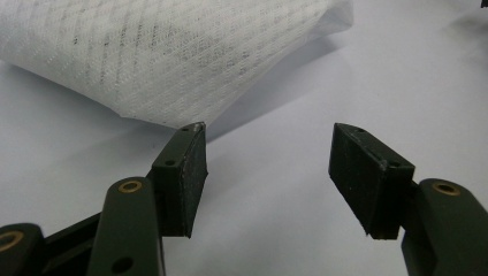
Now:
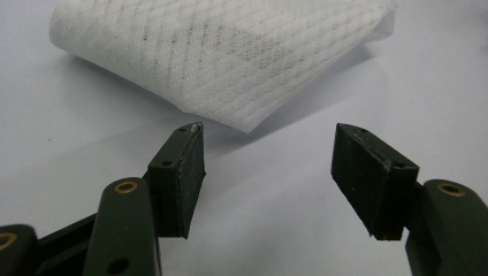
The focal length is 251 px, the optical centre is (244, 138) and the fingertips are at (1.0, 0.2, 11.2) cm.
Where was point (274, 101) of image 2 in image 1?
[220, 100]
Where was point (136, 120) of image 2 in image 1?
[80, 127]
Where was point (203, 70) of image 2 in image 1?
[139, 72]
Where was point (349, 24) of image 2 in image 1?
[292, 17]
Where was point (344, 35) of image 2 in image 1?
[288, 28]
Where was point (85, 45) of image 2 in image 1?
[14, 51]
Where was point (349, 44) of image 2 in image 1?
[294, 37]
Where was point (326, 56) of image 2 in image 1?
[271, 51]
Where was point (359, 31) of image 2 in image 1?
[303, 23]
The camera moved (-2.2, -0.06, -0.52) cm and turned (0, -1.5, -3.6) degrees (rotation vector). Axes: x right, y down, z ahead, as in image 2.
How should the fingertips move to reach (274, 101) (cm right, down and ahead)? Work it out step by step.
Match in image 1: (220, 100)
Lens distortion: small
With the camera's turn undone = (220, 100) rotated by (0, 1.5, 3.6) degrees = (229, 99)
Shift in x = 229 - 274 = -45 px
Pixels from centre = 229 - 244 = -15 px
Depth = (focal length × move right - pixels from centre × move ahead) / shift = (251 × (-2.2) - (-15) × (-0.52)) / (-45) = (-552.2 - 7.8) / (-45) = -560 / (-45) = 12.4 cm
Right of the camera = (x - centre x) × depth / focal length = (274 - 244) × 12.4 / 251 = 1.5 cm
Down from the camera = (y - centre y) × depth / focal length = (101 - 138) × 12.4 / 251 = -1.8 cm
From the fingertips = (right, down, depth) - fingertips = (1.5, -1.8, 12.4) - (1.0, 0.2, 11.2) = (0.5, -2.0, 1.2) cm
Is that point where the fingertips would close? no
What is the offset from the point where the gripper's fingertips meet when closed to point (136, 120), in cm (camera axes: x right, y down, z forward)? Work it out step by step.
Match in image 1: (80, 127)
Lens distortion: small
With the camera's turn undone = (80, 127) rotated by (0, 1.5, 3.6) degrees = (90, 117)
Shift in x = 90 - 136 = -46 px
Pixels from centre = 90 - 244 = -154 px
Depth = (focal length × move right - pixels from centre × move ahead) / shift = (251 × (-2.2) - (-154) × (-0.52)) / (-46) = (-552.2 - 80.08) / (-46) = -632.28 / (-46) = 13.7 cm
Right of the camera = (x - centre x) × depth / focal length = (136 - 244) × 13.7 / 251 = -5.9 cm
Down from the camera = (y - centre y) × depth / focal length = (120 - 138) × 13.7 / 251 = -1.0 cm
From the fingertips = (right, down, depth) - fingertips = (-5.9, -1.0, 13.7) - (1.0, 0.2, 11.2) = (-6.9, -1.2, 2.5) cm
Is that point where the fingertips would close? no
